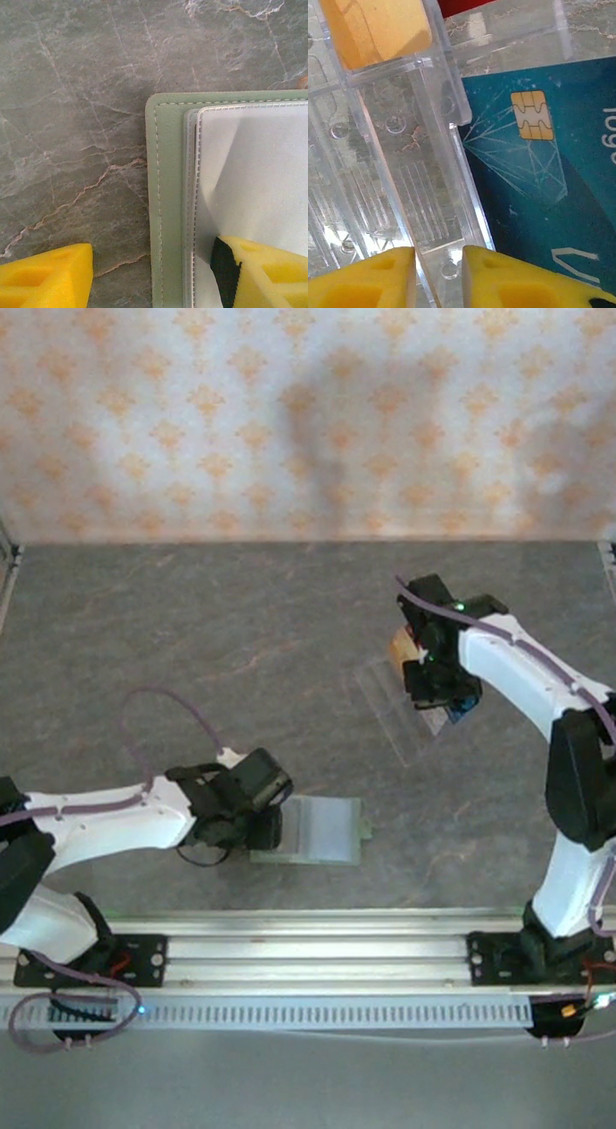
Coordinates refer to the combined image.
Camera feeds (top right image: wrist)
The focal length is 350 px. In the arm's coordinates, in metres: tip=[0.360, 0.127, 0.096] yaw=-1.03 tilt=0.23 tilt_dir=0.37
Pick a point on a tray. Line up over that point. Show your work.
Tray: at (373, 152)
Going straight down, the gripper lands at: (432, 168)
Error right in the picture ≈ -0.028 m
Error up in the picture ≈ 0.008 m
Picture right, in the arm's axes = (cos(yaw), sin(yaw)) = (cos(-1.03), sin(-1.03)) = (0.515, -0.857)
Picture up, in the arm's axes = (-sin(yaw), cos(yaw)) = (0.857, 0.515)
Move = error right × picture right + error up × picture up = -0.028 × (0.515, -0.857) + 0.008 × (0.857, 0.515) = (-0.008, 0.028) m
Goal = tip + move = (0.360, 0.127) + (-0.008, 0.028) = (0.352, 0.155) m
Distance to move = √((-0.008)² + 0.028²) = 0.029 m
Lined up already (within 0.02 m)? 0.029 ≥ 0.02, so no
